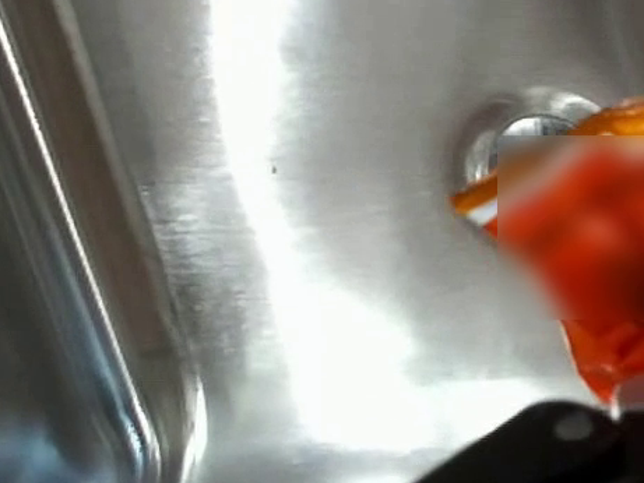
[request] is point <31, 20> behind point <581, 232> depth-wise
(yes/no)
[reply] yes
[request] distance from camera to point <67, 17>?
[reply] around 0.393 metres
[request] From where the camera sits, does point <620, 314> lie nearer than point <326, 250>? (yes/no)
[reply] yes
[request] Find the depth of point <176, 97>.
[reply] around 0.395 metres
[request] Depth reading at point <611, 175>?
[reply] around 0.149 metres
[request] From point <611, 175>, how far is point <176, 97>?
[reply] around 0.267 metres
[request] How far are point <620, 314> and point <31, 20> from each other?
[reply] around 0.293 metres
